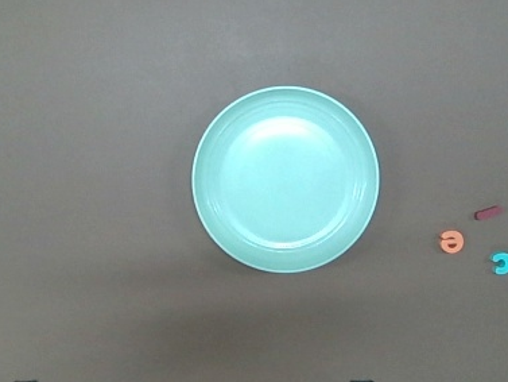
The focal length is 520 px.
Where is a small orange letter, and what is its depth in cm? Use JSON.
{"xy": [450, 239], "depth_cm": 57.5}
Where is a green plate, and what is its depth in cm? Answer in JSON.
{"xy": [286, 176], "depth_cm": 56.8}
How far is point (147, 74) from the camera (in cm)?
56.7
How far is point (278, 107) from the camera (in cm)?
55.8
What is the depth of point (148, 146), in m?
0.575
